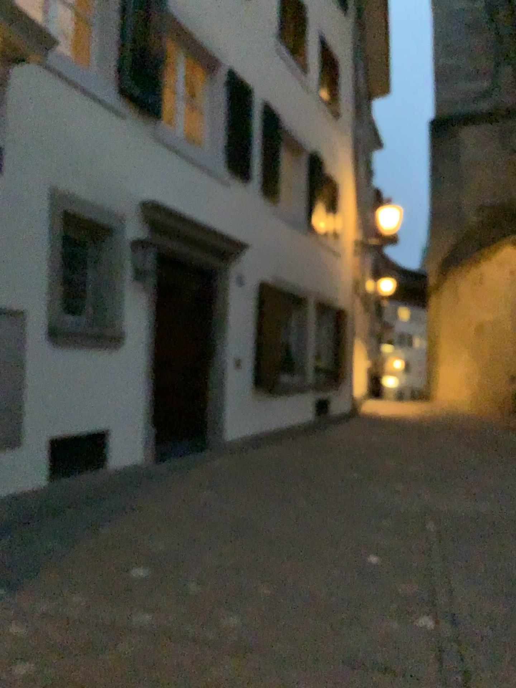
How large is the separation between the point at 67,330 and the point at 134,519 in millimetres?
1622

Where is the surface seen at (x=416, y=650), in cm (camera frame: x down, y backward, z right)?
(148, -277, 75)

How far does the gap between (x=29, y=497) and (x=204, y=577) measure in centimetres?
180

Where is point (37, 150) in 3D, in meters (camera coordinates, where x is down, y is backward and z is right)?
(-1.43, -4.50, -1.68)

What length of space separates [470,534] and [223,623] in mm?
2405

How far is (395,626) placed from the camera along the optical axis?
300 cm

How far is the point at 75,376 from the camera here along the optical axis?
16.3 ft

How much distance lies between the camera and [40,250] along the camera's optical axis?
4.54 m

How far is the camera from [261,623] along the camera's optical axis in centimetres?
295

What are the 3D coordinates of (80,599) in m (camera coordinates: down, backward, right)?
(1.40, -3.12, -0.94)

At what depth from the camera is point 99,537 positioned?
13.3 feet

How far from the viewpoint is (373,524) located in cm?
473

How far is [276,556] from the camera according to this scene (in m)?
3.90

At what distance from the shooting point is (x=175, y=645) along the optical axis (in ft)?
8.85

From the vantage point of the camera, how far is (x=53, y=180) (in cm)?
466
